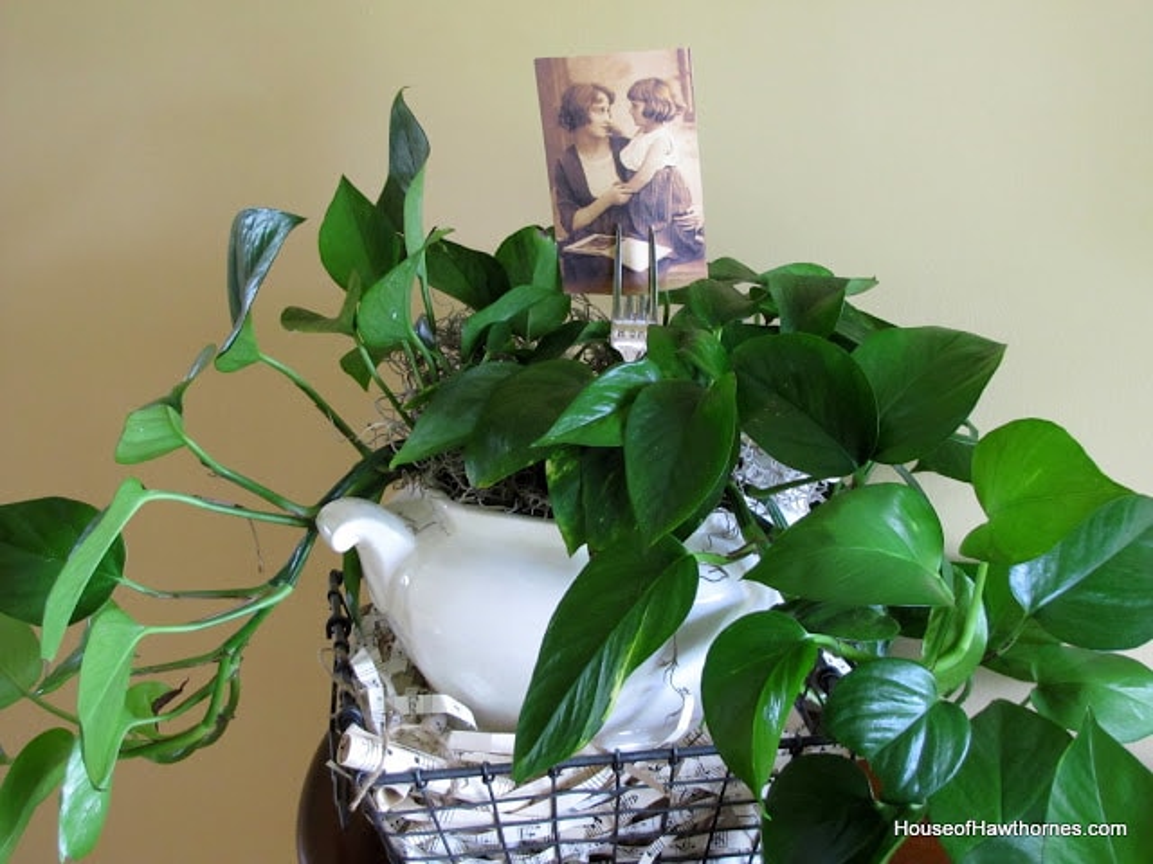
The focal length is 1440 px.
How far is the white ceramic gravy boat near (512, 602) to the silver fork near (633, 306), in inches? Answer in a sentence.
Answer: The distance separating the white ceramic gravy boat near (512, 602) and the silver fork near (633, 306) is roughly 7.3 in.
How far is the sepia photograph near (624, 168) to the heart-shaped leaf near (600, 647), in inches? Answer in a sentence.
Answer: The distance separating the sepia photograph near (624, 168) and the heart-shaped leaf near (600, 647) is roughly 11.1 in.
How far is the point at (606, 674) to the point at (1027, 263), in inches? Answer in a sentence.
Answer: The distance separating the point at (606, 674) and the point at (1027, 263) is roughly 18.8 in.
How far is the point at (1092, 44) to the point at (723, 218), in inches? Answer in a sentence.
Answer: The distance separating the point at (1092, 44) and the point at (723, 218) is roughly 10.6 in.
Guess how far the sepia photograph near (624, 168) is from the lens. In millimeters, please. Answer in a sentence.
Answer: Relative to the camera, the sepia photograph near (624, 168) sits at a depth of 798 mm.
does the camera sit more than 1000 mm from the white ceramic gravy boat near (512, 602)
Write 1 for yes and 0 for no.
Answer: 0
